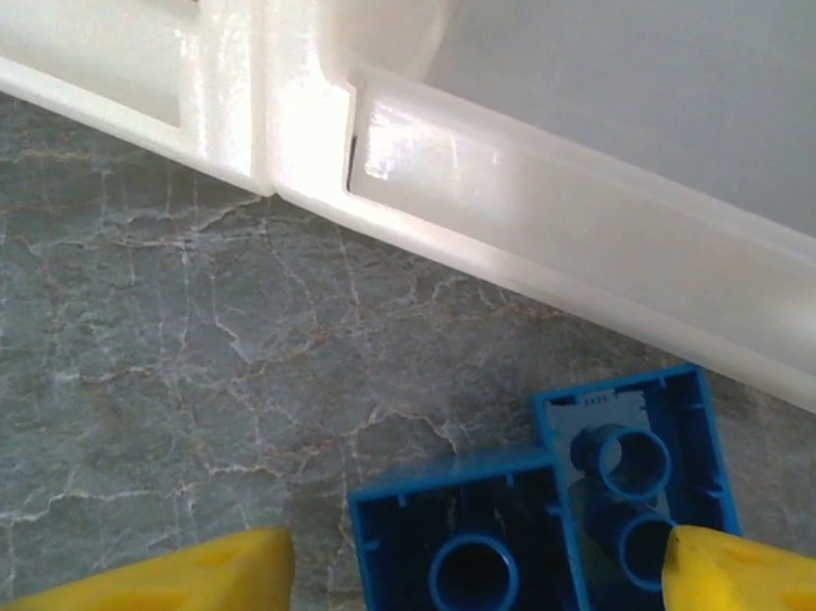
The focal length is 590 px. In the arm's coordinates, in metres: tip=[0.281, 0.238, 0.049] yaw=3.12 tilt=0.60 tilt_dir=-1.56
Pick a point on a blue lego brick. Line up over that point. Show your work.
Blue lego brick: at (474, 586)
Where the gripper would land: (480, 555)
Error right in the image ≈ -0.002 m
Error up in the image ≈ -0.005 m
Image right, in the arm's axes = (cos(yaw), sin(yaw)) = (cos(3.12), sin(3.12)) = (-1.000, 0.022)
Image up, in the arm's axes = (-sin(yaw), cos(yaw)) = (-0.022, -1.000)
Move = error right × image right + error up × image up = -0.002 × (-1.000, 0.022) + (-0.005) × (-0.022, -1.000) = (0.002, 0.005) m
Target = tip + move = (0.281, 0.238) + (0.002, 0.005) = (0.283, 0.243) m
Length of the move = √(0.002² + 0.005²) = 0.005 m
Lined up before moving (within 0.02 m)? 0.005 < 0.02, so yes
